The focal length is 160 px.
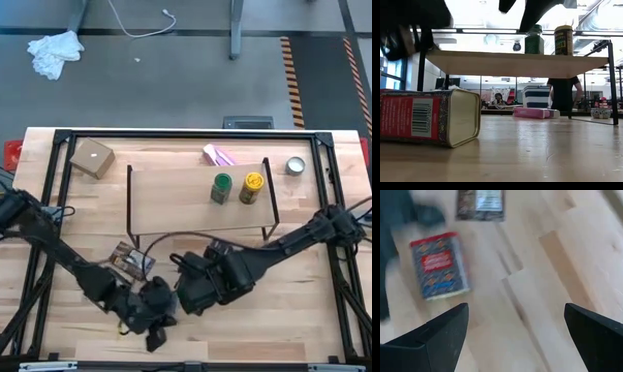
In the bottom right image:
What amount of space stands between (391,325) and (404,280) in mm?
70

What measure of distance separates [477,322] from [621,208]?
0.31 meters

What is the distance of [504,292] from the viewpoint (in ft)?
0.85

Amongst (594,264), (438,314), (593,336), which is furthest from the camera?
(594,264)

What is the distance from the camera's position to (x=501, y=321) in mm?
254

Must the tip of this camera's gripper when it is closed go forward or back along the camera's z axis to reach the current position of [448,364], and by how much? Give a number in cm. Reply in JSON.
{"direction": "back", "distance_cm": 3.3}

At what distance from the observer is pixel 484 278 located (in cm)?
25.9

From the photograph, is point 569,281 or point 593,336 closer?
point 593,336

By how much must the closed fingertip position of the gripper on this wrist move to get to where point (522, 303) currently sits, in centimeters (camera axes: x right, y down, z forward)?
(2.2, 1.7, 15.0)

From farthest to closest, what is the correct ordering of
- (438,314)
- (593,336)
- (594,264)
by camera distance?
(594,264)
(438,314)
(593,336)

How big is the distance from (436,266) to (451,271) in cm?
2.0

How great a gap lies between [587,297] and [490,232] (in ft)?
0.62

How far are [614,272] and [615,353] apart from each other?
256 millimetres

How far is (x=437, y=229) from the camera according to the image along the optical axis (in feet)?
0.86

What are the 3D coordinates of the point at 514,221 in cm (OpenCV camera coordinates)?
(2.1, -9.9, 27.1)

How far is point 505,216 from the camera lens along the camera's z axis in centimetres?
27.1

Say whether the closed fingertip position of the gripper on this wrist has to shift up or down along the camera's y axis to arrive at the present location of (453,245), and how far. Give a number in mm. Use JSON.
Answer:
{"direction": "up", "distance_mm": 65}

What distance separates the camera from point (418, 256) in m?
0.21

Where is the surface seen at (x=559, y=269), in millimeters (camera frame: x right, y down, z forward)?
(95, -19, 267)

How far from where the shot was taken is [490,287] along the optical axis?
25.9cm

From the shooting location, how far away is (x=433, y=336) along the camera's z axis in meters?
0.06

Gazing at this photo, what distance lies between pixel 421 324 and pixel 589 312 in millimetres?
237

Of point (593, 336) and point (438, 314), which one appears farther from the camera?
point (438, 314)

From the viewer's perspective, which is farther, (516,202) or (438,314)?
(516,202)

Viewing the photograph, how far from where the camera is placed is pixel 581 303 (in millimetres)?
264

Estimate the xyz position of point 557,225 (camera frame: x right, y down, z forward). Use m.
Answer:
(0.094, -0.093, 0.275)

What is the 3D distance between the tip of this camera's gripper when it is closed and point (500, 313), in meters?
0.15
